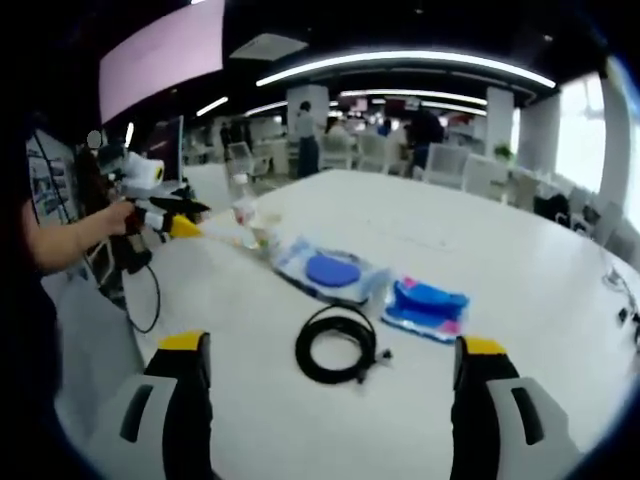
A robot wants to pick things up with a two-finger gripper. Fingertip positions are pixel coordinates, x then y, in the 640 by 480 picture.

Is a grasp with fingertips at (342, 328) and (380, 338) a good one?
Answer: No

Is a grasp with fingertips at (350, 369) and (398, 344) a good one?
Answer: No

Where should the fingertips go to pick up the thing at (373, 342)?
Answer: [[343, 341], [378, 325]]

